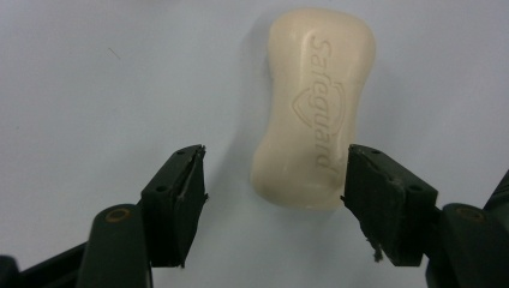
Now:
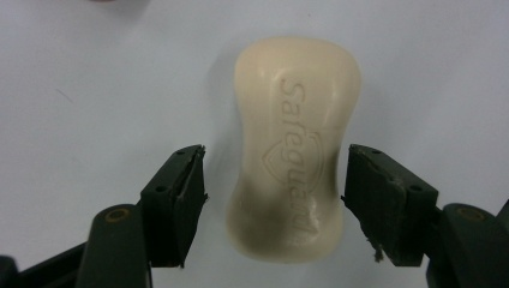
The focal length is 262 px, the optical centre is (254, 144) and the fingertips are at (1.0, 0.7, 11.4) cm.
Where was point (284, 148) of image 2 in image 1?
[312, 95]
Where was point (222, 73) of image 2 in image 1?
[254, 43]
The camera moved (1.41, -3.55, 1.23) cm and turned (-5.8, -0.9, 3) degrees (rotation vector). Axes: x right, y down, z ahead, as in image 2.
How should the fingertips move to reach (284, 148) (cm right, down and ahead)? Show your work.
In image 1: (312, 95)
Lens distortion: small
With the camera's turn undone = (312, 95) rotated by (5.8, 0.9, -3) degrees = (314, 63)
Parallax in y = 63 - 148 = -85 px
Pixels from centre = 63 - 144 = -81 px
Depth = (focal length × move down - pixels from centre × move ahead) / parallax = (262 × (-3.55) - (-81) × 1.23) / (-85) = (-930.1 - (-99.63)) / (-85) = -830.47 / (-85) = 9.8 cm
Right of the camera = (x - centre x) × depth / focal length = (284 - 254) × 9.8 / 262 = 1.1 cm
Down from the camera = (y - centre y) × depth / focal length = (148 - 144) × 9.8 / 262 = 0.1 cm
From the fingertips = (right, down, depth) - fingertips = (1.1, 0.1, 9.8) - (1.0, 0.7, 11.4) = (0.1, -0.6, -1.6) cm
Between the fingers? maybe
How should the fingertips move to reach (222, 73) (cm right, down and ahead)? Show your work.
In image 1: (254, 43)
Lens distortion: small
With the camera's turn undone = (254, 43) rotated by (5.8, 0.9, -3) degrees = (252, 11)
Parallax in y = 11 - 73 = -62 px
Pixels from centre = 11 - 144 = -133 px
Depth = (focal length × move down - pixels from centre × move ahead) / parallax = (262 × (-3.55) - (-133) × 1.23) / (-62) = (-930.1 - (-163.59)) / (-62) = -766.51 / (-62) = 12.4 cm
Right of the camera = (x - centre x) × depth / focal length = (222 - 254) × 12.4 / 262 = -1.5 cm
Down from the camera = (y - centre y) × depth / focal length = (73 - 144) × 12.4 / 262 = -3.4 cm
From the fingertips = (right, down, depth) - fingertips = (-1.5, -3.4, 12.4) - (1.0, 0.7, 11.4) = (-2.5, -4.1, 1.0) cm
Between the fingers? no
